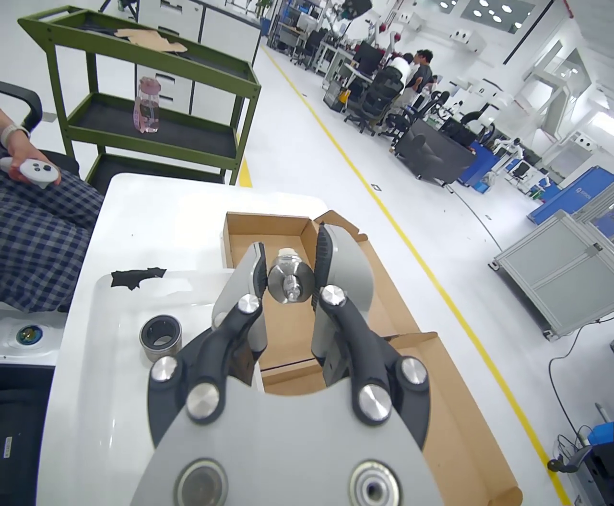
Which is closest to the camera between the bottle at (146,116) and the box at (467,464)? the box
